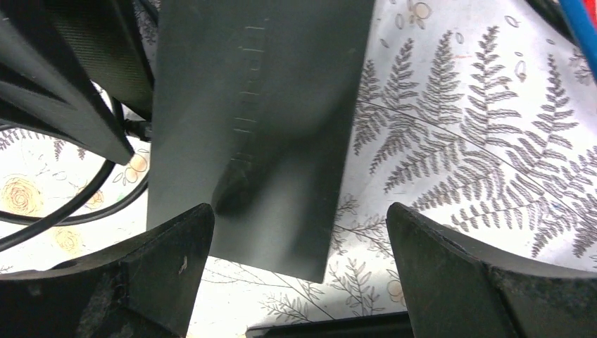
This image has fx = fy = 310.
Need the farther of the spot at column 24, row 202 and the spot at column 276, row 188 from the camera. -> the spot at column 24, row 202
Need the farther of the spot at column 151, row 254 and the spot at column 384, row 152 from the camera. -> the spot at column 384, row 152
Give the 3D distance separating the spot at column 534, row 107 and the spot at column 151, row 254. -> 6.8 inches
is the camera less than 2.7 inches away from the spot at column 445, row 218
(Y/N) -> N
Compute the depth of the spot at column 284, row 210 in camera coordinates. -> 5.8 inches
How far off is the spot at column 534, row 107 from whoever took this picture? -> 5.6 inches
